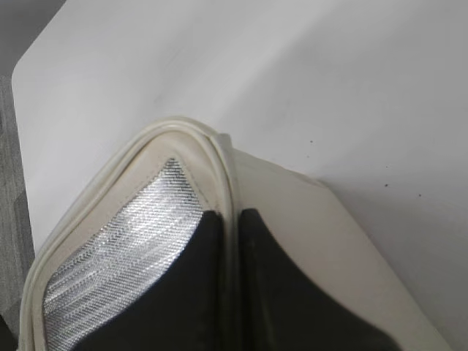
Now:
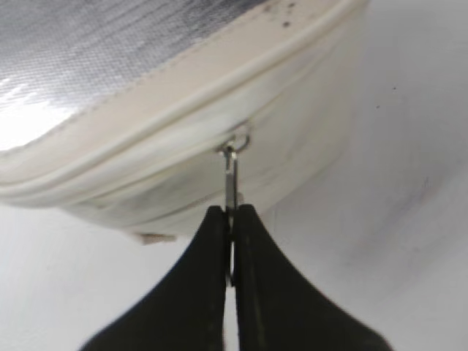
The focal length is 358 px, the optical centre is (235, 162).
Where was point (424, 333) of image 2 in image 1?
out of view
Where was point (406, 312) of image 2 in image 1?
out of view
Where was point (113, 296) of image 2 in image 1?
out of view
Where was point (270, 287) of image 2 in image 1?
on the gripper
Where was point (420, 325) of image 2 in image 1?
out of view
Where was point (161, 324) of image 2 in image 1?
on the gripper
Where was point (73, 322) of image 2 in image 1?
out of view
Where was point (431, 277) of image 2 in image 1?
out of view
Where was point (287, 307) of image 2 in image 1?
on the gripper
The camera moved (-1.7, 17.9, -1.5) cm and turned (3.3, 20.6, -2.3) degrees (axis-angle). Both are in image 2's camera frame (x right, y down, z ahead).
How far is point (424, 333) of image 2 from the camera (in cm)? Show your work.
In image 1: out of view, so can't triangulate
Depth ≈ 17.5 cm
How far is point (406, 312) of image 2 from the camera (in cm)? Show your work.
In image 1: out of view, so can't triangulate
Depth ≈ 17.9 cm
